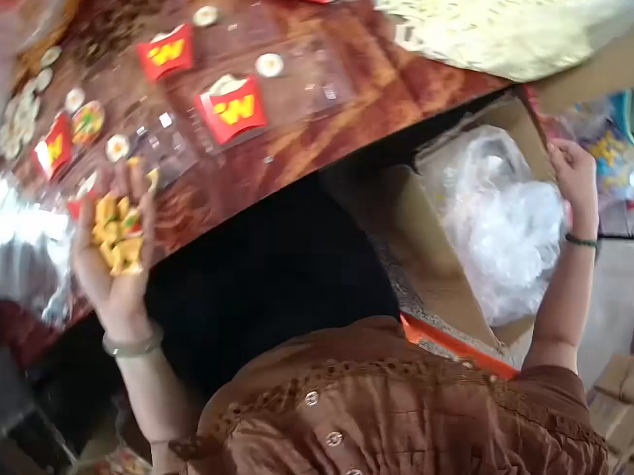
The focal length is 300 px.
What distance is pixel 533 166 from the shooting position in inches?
30.42

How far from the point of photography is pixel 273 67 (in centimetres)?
33.1

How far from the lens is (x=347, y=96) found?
36.5 cm

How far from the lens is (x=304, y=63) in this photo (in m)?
0.35

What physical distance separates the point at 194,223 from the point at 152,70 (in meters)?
0.22

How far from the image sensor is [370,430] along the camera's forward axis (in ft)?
0.56

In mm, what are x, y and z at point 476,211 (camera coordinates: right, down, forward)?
(402, -66, 677)

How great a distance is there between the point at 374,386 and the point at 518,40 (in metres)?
0.51

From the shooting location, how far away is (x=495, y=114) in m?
0.78

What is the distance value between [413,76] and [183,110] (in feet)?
1.08

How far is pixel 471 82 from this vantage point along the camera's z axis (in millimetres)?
407

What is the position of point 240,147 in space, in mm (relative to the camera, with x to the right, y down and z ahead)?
(-95, -107, 344)

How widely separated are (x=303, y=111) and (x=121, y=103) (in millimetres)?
255

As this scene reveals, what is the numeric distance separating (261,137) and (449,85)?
1.011 feet

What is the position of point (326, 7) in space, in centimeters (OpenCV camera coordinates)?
(-0.1, -35.1, 35.6)

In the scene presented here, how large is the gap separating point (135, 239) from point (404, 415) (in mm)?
257

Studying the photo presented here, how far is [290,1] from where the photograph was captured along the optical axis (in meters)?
0.35

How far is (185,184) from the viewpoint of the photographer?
1.089 ft
